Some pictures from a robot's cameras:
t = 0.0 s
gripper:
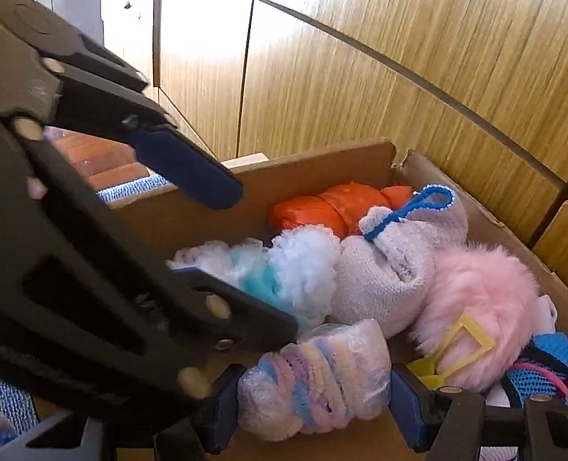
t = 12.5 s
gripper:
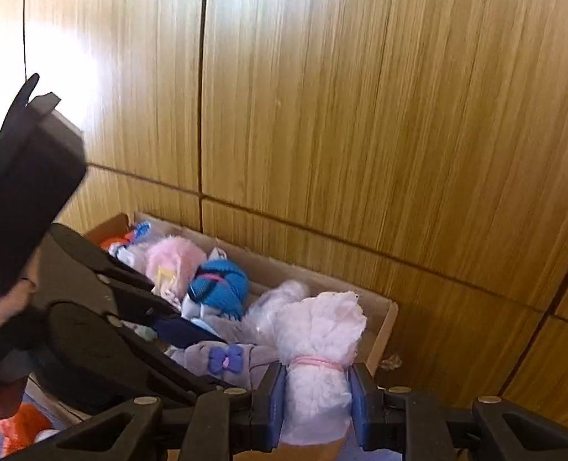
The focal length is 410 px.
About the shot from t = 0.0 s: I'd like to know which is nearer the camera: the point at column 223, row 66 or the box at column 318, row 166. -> The nearer one is the box at column 318, row 166.
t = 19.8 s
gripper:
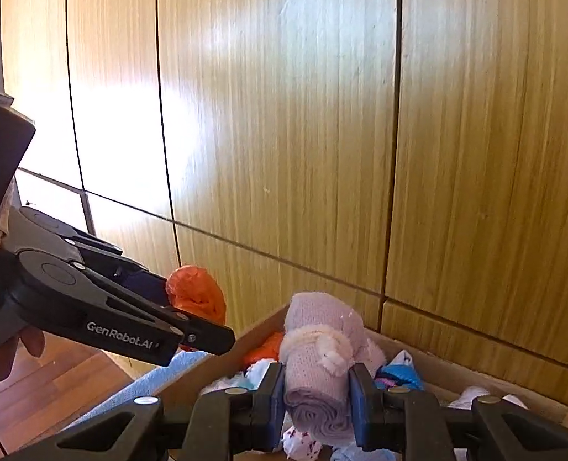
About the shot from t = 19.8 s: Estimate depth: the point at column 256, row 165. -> It's 17.0 inches away.
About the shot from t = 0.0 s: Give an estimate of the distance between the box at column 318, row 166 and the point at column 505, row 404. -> Best guess: 5.9 inches.
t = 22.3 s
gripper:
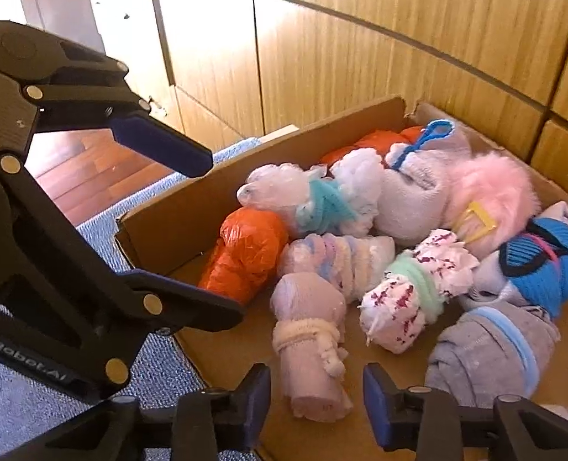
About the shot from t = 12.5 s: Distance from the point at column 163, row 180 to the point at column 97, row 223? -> That's roughly 6.3 inches.
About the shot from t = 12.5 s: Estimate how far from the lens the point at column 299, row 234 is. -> 14.0 inches, roughly.
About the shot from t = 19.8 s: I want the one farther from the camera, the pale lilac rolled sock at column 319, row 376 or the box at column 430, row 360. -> The box lies farther out.
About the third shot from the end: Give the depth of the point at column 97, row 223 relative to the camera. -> Looks like 20.0 inches.
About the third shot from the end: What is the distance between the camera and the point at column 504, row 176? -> It's about 9.7 inches away.
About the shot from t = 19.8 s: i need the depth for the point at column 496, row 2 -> The point at column 496, row 2 sits about 9.0 inches away.
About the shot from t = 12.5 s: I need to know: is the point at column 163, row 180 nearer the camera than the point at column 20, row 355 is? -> no
